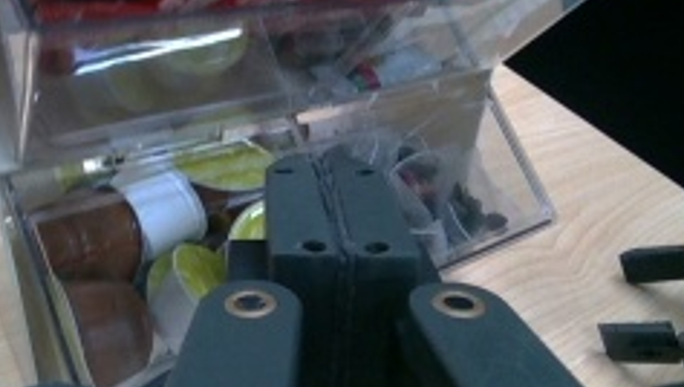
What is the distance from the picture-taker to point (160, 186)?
268mm

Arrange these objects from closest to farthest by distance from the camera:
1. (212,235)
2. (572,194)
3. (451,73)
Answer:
1. (212,235)
2. (451,73)
3. (572,194)

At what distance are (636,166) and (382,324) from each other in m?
0.57

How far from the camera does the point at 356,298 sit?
89 millimetres

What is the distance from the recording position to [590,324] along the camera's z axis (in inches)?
16.37

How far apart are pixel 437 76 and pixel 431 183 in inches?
2.55

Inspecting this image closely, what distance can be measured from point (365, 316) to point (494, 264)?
0.36m

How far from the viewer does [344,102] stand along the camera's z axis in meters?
0.30

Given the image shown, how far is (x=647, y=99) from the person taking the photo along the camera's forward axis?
1471mm

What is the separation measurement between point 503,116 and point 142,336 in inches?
9.02

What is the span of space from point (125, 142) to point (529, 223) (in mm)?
216

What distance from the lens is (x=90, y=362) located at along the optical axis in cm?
21.2

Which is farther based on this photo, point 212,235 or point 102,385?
point 212,235

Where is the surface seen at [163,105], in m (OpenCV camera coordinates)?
(-0.063, -0.031, 0.218)

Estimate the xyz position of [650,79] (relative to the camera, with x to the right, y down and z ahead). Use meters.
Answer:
(0.668, -0.247, 1.447)

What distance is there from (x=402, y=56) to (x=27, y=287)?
17.7 cm

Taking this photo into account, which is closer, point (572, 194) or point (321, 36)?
point (321, 36)

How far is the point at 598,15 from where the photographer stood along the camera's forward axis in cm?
145.9

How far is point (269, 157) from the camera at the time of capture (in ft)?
0.97

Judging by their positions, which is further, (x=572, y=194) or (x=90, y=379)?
(x=572, y=194)

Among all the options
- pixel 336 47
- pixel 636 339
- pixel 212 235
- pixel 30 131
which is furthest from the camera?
pixel 636 339

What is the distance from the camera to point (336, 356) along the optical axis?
90 millimetres

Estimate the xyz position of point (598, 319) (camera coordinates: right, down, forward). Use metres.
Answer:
(0.166, 0.082, 0.423)
